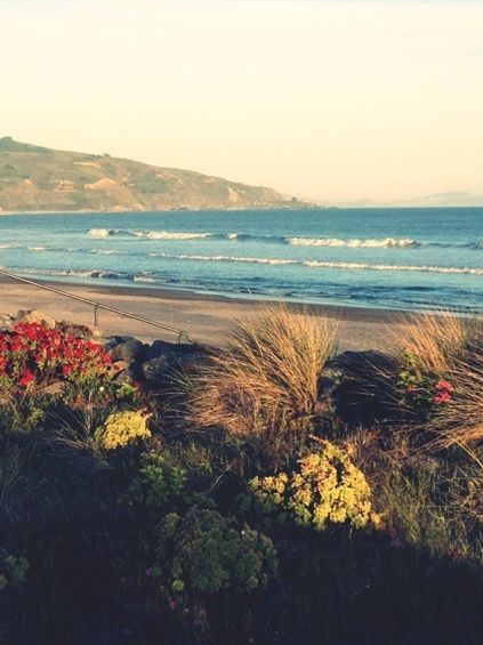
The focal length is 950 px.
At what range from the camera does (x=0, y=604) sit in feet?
15.7

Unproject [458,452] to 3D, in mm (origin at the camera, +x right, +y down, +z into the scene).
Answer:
(1632, 964, 7277)

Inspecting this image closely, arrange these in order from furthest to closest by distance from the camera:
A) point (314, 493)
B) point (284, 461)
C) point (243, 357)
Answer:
point (243, 357), point (284, 461), point (314, 493)

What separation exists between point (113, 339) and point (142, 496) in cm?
711

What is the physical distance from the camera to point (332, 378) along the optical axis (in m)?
8.87

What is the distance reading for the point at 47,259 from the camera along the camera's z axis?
49.0 metres

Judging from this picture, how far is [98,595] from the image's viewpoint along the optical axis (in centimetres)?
485

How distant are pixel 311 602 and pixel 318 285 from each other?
30037 millimetres

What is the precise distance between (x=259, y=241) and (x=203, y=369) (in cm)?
6482

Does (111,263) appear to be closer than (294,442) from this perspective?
No

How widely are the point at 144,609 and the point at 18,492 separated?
76.8 inches

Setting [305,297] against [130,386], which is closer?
[130,386]

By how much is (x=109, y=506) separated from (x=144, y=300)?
21444 mm

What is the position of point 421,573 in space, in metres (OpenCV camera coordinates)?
(0.90, 1.24, 4.91)

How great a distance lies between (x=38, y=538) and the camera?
5411 mm

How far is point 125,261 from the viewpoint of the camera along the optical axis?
4772cm

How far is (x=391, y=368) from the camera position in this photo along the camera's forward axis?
8.78m

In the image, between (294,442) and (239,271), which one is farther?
(239,271)

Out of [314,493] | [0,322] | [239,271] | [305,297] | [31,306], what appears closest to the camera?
[314,493]

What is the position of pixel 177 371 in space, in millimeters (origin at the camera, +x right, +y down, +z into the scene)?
(-655, 489, 9903)

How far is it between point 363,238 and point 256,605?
74453mm

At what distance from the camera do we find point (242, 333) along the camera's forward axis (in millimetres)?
10036

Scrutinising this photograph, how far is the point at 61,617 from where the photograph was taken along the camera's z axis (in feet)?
15.1
